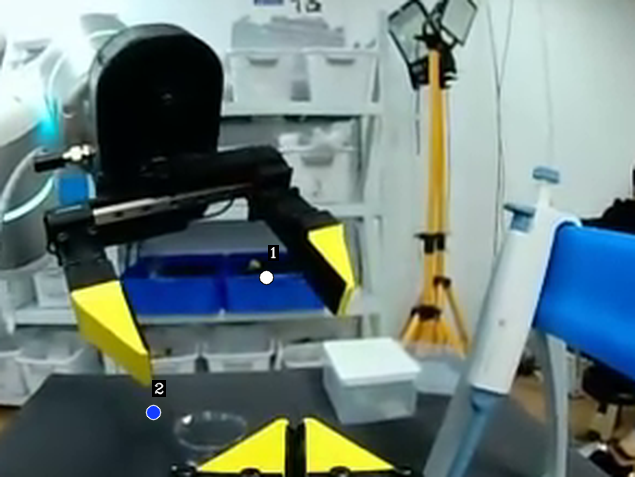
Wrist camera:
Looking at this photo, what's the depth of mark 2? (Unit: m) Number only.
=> 0.55
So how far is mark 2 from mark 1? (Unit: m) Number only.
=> 1.23
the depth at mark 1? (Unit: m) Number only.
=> 1.78
